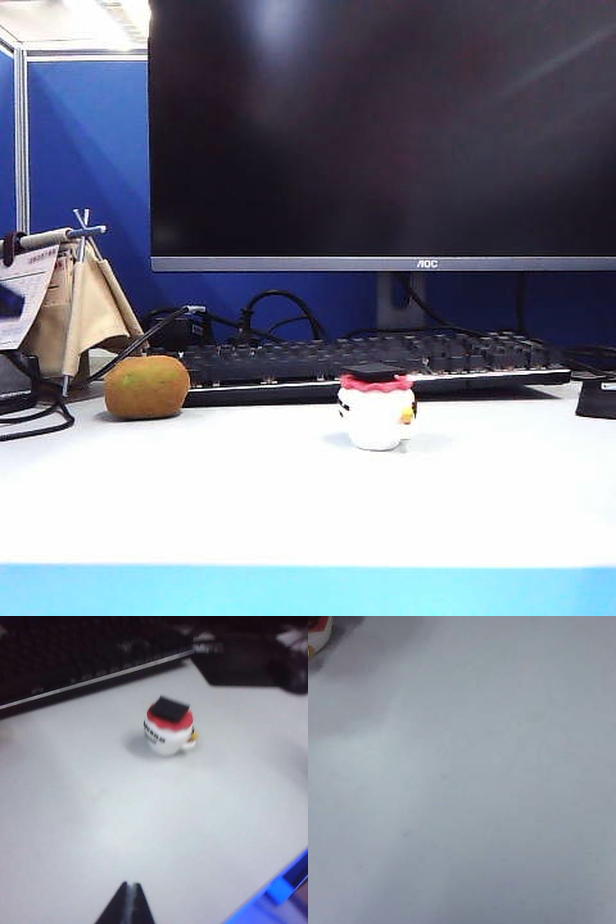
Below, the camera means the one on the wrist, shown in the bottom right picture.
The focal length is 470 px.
**Question:** The spot at pixel (x=469, y=775) — depth in mm?
**Answer:** 181mm.

**Question:** Estimate the true distance between the spot at pixel (x=556, y=779) and the spot at pixel (x=598, y=726). Give it in mm.
**Answer:** 29mm.

**Question:** What's the distance between the spot at pixel (x=349, y=771) and the spot at pixel (x=469, y=775) in mm?
**Answer:** 49mm.

**Question:** Could you estimate how far the spot at pixel (x=556, y=690) is from the camera in mm?
**Answer:** 196mm.

**Question:** What distance separates the spot at pixel (x=317, y=744) from the camera in mm?
**Answer:** 206mm.

**Question:** distance the spot at pixel (x=317, y=744) and the spot at pixel (x=556, y=690)
Give it in mm.
**Answer:** 103mm.

**Question:** From where this photo was taken, how far away is the spot at pixel (x=556, y=779) in mm?
**Answer:** 172mm.

**Question:** Please tell me the depth of the spot at pixel (x=598, y=726) as seen from the camera. Give it in mm.
**Answer:** 181mm.

